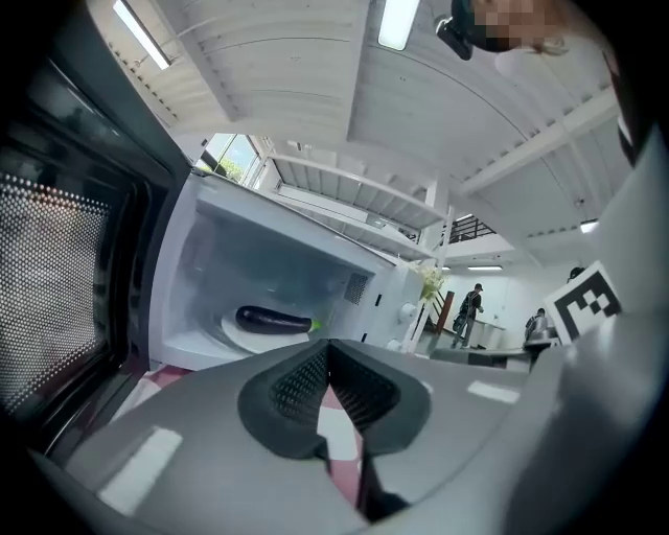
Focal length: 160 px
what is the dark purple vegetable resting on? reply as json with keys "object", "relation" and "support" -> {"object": "eggplant", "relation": "on", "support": "white plate"}
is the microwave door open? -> yes, it's open
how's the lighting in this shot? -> it's bright and evenly lit, with ceiling lights and some daylight from a window.
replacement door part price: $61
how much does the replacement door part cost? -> $61
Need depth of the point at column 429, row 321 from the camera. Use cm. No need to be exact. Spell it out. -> Four hundred five centimetres.
